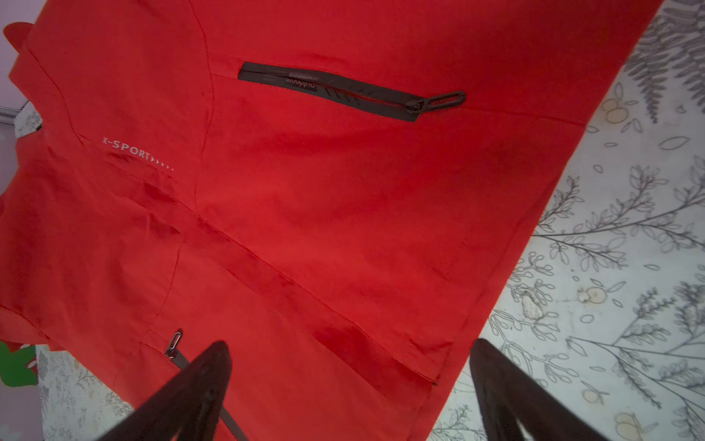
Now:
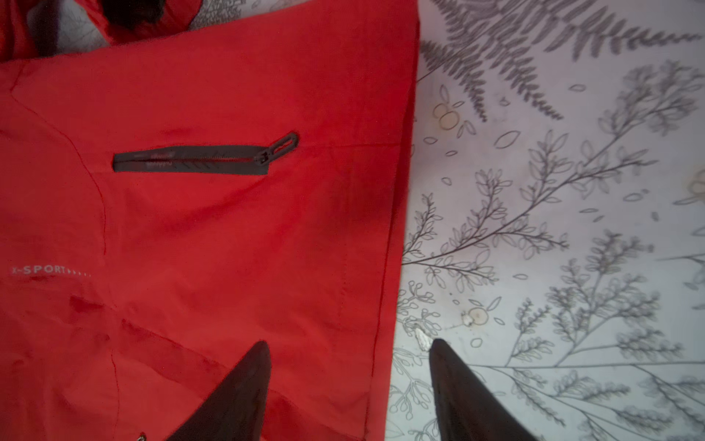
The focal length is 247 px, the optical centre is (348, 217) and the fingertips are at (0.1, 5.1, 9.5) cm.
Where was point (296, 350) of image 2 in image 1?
[392, 287]
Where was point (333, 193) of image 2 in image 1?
[485, 156]
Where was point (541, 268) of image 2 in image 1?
[677, 262]
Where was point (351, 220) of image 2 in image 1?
[494, 184]
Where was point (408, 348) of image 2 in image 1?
[510, 312]
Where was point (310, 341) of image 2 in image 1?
[411, 282]
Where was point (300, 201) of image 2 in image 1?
[443, 155]
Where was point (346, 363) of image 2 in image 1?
[442, 312]
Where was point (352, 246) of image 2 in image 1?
[485, 209]
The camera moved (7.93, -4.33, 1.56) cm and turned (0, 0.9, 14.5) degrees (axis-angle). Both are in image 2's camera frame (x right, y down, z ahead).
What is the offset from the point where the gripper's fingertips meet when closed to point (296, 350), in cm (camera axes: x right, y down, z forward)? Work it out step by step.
Match in image 1: (392, 287)
Lens distortion: small
Without the rotation = (392, 287) rotated by (0, -0.9, -14.5) degrees = (404, 274)
Disparity in x = 404 − 296 = 108 px
Pixels from centre = 404 − 348 = 56 px
Depth = (focal length × move right − pixels from centre × move ahead) / disparity = (247 × 7.93 − 56 × 1.56) / 108 = (1958.71 − 87.36) / 108 = 1871.35 / 108 = 17.3 cm
Right of the camera ≈ -3.6 cm
Down from the camera ≈ 8.7 cm
Offset = (right, down, depth) − fingertips = (-3.6, 8.7, 17.3) − (0.1, 5.1, 9.5) = (-3.7, 3.6, 7.8) cm
Would the fingertips close on that exact spot? no
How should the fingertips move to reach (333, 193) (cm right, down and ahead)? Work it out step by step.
Match in image 1: (485, 156)
Lens distortion: small
Without the rotation = (485, 156) rotated by (0, -0.9, -14.5) degrees = (461, 125)
Disparity in x = 461 − 333 = 128 px
Pixels from centre = 461 − 348 = 113 px
Depth = (focal length × move right − pixels from centre × move ahead) / disparity = (247 × 7.93 − 113 × 1.56) / 128 = (1958.71 − 176.28) / 128 = 1782.43 / 128 = 13.9 cm
Right of the camera ≈ -0.8 cm
Down from the camera ≈ -1.2 cm
Offset = (right, down, depth) − fingertips = (-0.8, -1.2, 13.9) − (0.1, 5.1, 9.5) = (-0.9, -6.3, 4.4) cm
Would the fingertips close on that exact spot? no
